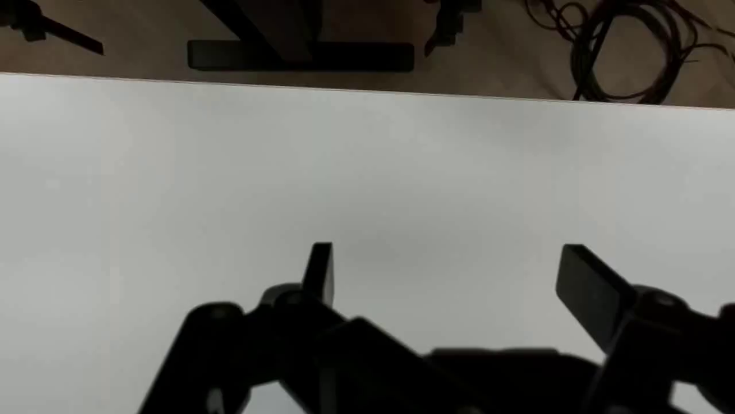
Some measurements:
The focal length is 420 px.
Query: What depth does the camera see the point at (693, 43) at?
Result: 1.123 m.
Query: nearer the camera? the point at (642, 20) or the point at (130, 272)
Result: The point at (130, 272).
Query: Estimate how far the point at (7, 260) lies from the point at (130, 272) in the physical scene.
Result: 0.134 m.
Query: Depth estimate for the point at (7, 260), please.
Result: 0.473 m.
Query: the point at (466, 162) further than 0.4 m from cam
Result: Yes.
Query: Less than 0.7 m between the lens and the point at (289, 257)?
Result: Yes.
Query: What's the length of the vector from the point at (289, 257) to the point at (642, 20)?
Result: 1.164 m.
